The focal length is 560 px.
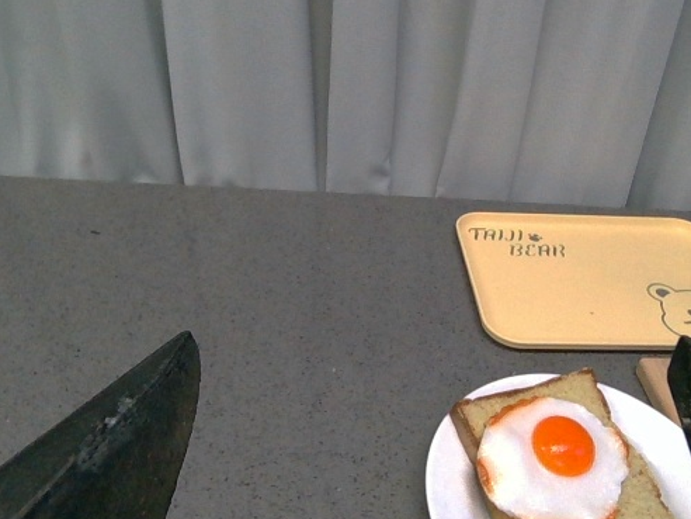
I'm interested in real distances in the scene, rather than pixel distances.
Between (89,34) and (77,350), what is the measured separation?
1.173 ft

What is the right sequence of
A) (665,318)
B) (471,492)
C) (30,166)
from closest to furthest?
(471,492), (665,318), (30,166)

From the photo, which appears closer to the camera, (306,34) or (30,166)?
(306,34)

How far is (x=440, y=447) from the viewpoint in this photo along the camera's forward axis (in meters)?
0.378

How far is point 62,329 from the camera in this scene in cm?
51.5

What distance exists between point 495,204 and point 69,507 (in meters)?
0.698

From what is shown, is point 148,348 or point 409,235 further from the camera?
point 409,235

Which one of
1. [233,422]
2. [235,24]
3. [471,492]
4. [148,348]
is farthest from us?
[235,24]

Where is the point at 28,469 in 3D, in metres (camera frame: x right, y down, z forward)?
(-0.037, 0.025, 0.068)

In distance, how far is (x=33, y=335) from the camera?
1.671 ft

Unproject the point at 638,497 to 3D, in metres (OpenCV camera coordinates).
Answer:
(0.172, 0.140, 0.320)

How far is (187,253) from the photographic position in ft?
2.024

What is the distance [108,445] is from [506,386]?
1.263ft

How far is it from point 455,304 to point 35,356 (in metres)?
0.379

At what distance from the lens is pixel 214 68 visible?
0.651 metres

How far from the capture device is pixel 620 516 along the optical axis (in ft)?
1.022

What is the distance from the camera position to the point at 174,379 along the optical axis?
8.9cm

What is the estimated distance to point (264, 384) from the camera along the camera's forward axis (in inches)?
18.23

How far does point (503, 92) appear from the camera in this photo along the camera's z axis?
63.4 cm

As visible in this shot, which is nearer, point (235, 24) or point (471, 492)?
point (471, 492)

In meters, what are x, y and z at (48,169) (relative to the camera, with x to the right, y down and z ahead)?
(-0.390, -0.119, 0.755)

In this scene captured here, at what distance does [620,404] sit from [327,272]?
0.306 meters

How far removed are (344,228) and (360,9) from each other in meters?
0.243
